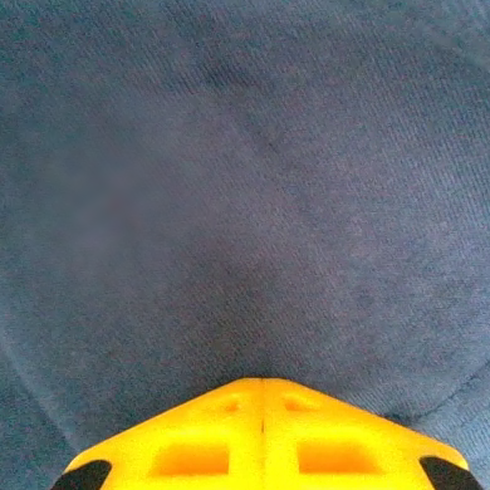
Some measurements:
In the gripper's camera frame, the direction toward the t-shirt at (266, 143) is up.
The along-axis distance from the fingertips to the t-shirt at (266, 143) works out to 15 millimeters.
